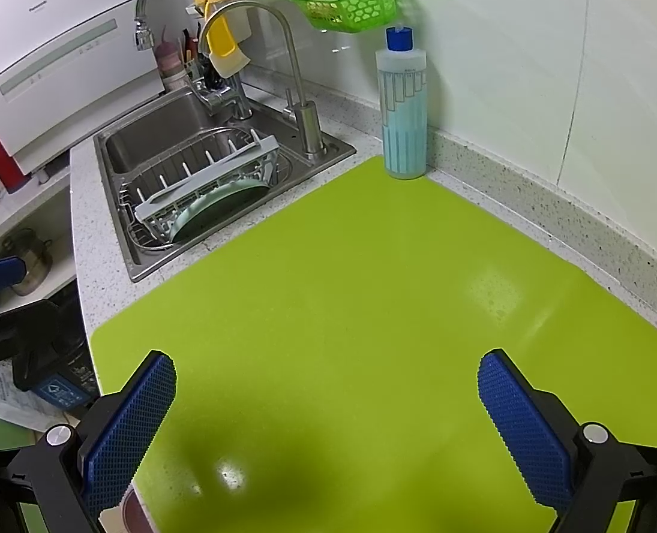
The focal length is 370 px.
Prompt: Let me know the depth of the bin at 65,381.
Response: 101.0 centimetres

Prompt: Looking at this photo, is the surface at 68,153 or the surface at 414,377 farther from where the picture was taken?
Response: the surface at 68,153

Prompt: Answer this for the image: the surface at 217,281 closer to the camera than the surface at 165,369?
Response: nope

